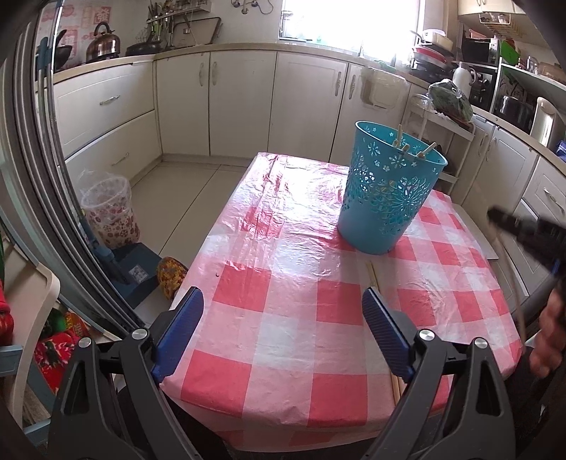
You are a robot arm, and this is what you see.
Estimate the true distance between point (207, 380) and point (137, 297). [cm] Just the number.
60.3
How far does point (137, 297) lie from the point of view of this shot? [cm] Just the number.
57.7
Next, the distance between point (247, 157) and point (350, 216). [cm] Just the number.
114.0
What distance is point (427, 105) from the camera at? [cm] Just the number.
73.3
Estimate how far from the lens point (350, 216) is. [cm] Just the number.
28.6
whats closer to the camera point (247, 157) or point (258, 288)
point (258, 288)
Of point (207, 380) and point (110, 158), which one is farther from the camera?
point (110, 158)
